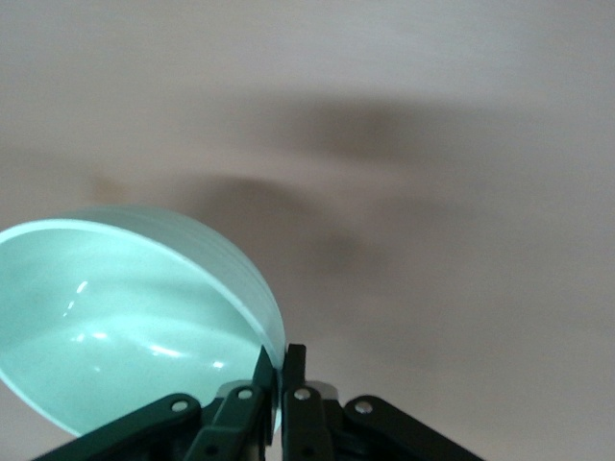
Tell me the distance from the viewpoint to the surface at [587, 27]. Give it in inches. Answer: 7.4 inches
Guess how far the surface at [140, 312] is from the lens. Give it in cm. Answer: 18.9 centimeters
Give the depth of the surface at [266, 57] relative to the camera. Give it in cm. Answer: 22.0 centimeters
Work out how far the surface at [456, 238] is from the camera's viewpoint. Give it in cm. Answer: 24.5 centimeters
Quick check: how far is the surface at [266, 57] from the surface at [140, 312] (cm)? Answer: 16.1 centimeters
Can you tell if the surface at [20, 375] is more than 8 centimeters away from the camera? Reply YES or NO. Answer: YES
